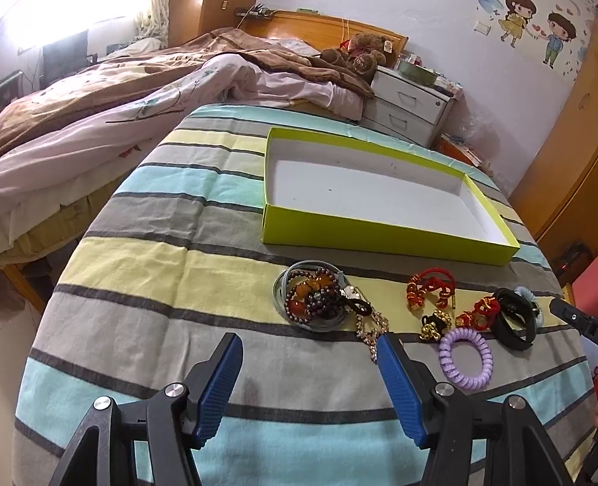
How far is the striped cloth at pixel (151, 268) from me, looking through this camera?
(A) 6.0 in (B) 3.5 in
A
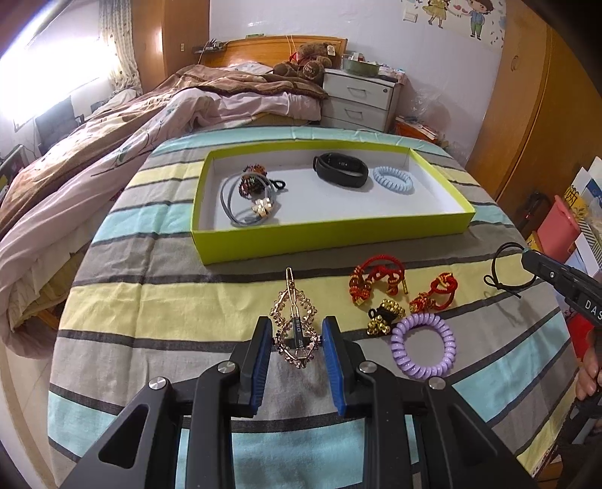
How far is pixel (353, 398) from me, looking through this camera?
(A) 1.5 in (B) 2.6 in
B
